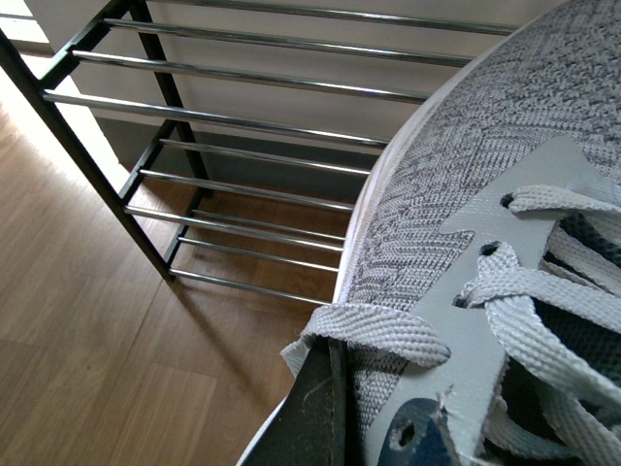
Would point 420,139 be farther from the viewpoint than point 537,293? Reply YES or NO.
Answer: YES
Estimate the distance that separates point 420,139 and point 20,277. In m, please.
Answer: 0.830 m
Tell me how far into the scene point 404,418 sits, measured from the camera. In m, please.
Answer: 0.063 m
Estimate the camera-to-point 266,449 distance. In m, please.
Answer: 0.059 m
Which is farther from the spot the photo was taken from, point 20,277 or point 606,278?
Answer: Point 20,277
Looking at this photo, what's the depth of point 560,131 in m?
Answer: 0.094 m
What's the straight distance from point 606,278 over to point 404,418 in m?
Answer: 0.051 m
